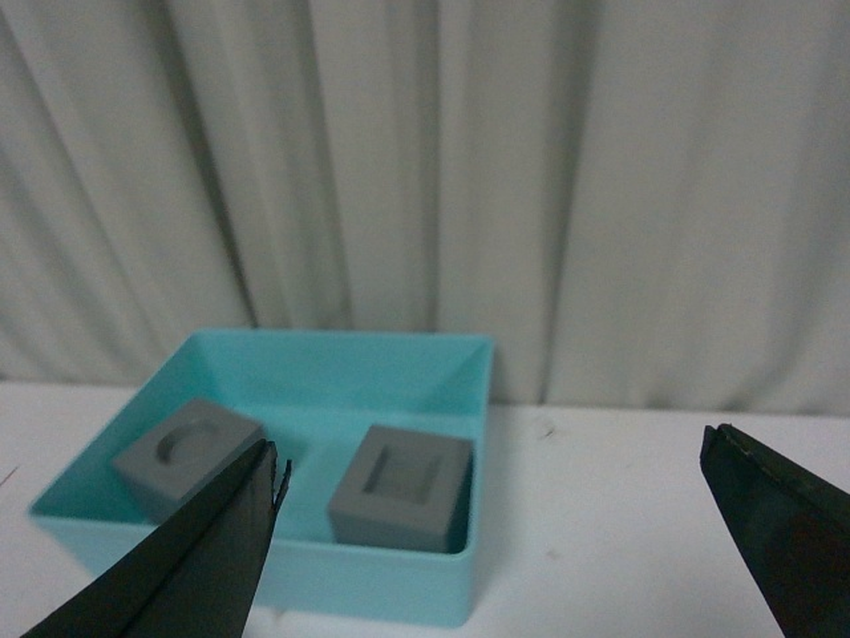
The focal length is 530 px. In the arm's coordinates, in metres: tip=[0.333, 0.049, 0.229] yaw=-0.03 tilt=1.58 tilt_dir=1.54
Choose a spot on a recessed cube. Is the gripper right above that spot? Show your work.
Recessed cube: pixel (175, 457)
Spot straight below the gripper: below the image
Gap right in the image ~ -0.236 m
Gap up in the image ~ 0.253 m
Image right, in the arm's axes = (cos(yaw), sin(yaw)) = (cos(-0.03), sin(-0.03)) = (1.000, -0.030)
Image up, in the arm's axes = (-sin(yaw), cos(yaw)) = (0.030, 1.000)
Move = gap right * image right + gap up * image up = -0.236 * (1.000, -0.030) + 0.253 * (0.030, 1.000) = (-0.228, 0.260) m
Goal = tip + move = (0.333, 0.049) + (-0.228, 0.260) = (0.105, 0.309) m
Length of the move = sqrt((-0.228)**2 + 0.260**2) = 0.346 m
Lined up (within 0.02 m)? 0.346 >= 0.02, so no
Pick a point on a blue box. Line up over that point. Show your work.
Blue box: pixel (444, 378)
Spot straight below the gripper: below the image
Gap right in the image ~ -0.008 m
Gap up in the image ~ 0.367 m
Image right, in the arm's axes = (cos(yaw), sin(yaw)) = (cos(-0.03), sin(-0.03)) = (1.000, -0.030)
Image up, in the arm's axes = (-sin(yaw), cos(yaw)) = (0.030, 1.000)
Move = gap right * image right + gap up * image up = -0.008 * (1.000, -0.030) + 0.367 * (0.030, 1.000) = (0.003, 0.367) m
Goal = tip + move = (0.333, 0.049) + (0.003, 0.367) = (0.336, 0.416) m
Length of the move = sqrt(0.003**2 + 0.367**2) = 0.367 m
Lined up before moving (within 0.02 m)? 0.367 >= 0.02, so no
